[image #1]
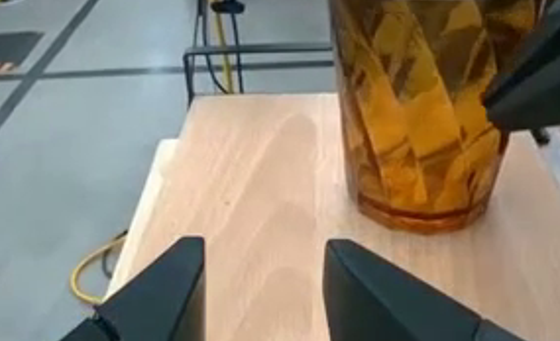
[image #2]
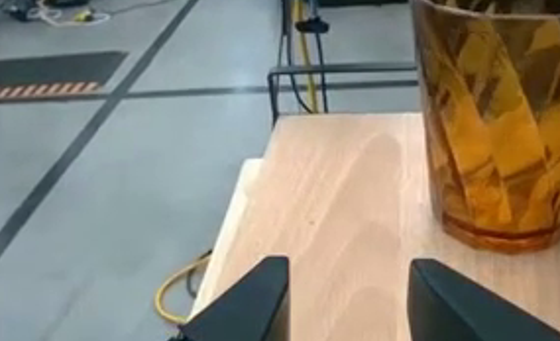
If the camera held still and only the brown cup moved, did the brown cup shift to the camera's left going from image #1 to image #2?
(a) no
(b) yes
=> a
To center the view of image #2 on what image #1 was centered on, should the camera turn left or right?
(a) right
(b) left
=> a
